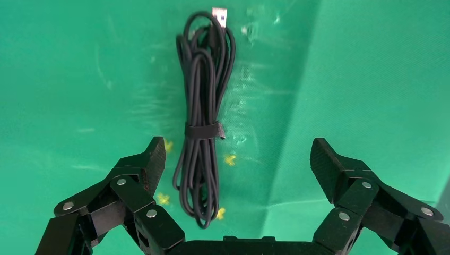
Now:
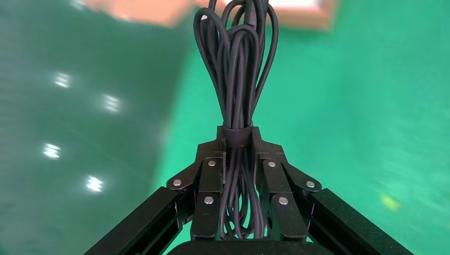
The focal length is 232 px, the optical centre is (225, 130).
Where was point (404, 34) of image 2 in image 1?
out of view
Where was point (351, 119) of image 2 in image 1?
[107, 56]
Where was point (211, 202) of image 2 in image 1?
on the gripper
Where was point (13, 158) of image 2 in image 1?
out of view
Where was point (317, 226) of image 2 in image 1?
on the gripper
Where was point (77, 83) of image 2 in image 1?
out of view
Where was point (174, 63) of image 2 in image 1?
out of view
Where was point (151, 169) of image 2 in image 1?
out of view
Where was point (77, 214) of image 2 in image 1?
out of view
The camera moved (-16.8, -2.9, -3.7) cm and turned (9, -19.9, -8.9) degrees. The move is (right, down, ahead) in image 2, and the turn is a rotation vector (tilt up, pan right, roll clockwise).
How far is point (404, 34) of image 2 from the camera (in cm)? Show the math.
Match in image 1: out of view, so can't triangulate
Depth by eye ≈ 24.3 cm
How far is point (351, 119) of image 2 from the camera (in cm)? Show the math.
Match in image 1: (107, 56)
Lens distortion: small
Without the rotation = (107, 56) rotated by (-9, 19.9, 8.9) degrees = (207, 91)
Disparity in x = 207 - 351 = -144 px
Pixels from centre = 207 - 225 = -18 px
Depth = (focal length · move right - pixels from centre · move ahead) / disparity = (232 · (-16.8) - (-18) · (-3.7)) / (-144) = (-3897.6 - 66.6) / (-144) = -3964.2 / (-144) = 27.5 cm
